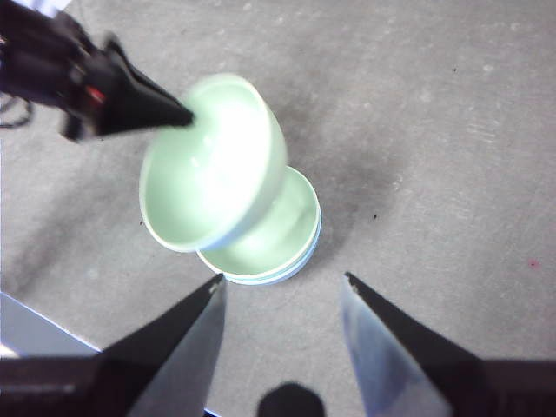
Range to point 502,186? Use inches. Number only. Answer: 17
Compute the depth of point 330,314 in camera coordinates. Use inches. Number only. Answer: 16
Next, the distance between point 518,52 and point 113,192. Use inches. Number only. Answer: 23
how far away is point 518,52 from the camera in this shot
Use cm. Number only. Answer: 50
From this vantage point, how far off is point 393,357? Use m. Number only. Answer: 0.09
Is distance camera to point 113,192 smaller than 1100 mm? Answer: yes
